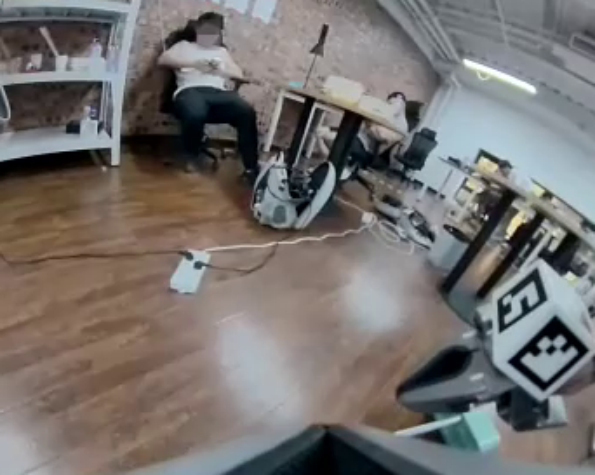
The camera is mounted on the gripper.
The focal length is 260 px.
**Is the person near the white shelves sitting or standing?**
Sitting in a chair

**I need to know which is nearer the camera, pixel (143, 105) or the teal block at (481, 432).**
The teal block at (481, 432).

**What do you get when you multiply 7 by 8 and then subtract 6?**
Multiplying 7 by 8 gives 56, and subtracting 6 leaves 50.

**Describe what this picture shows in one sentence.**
A tilted wide-angle view of a workspace with a shiny wooden floor, a power strip and cables, desks, people by a brick wall, and a gripper with a marker-covered cube at the lower right.

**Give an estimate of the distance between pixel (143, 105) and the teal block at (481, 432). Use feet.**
8.9 feet.

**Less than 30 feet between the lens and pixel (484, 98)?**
Yes.

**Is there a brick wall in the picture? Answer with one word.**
Yes

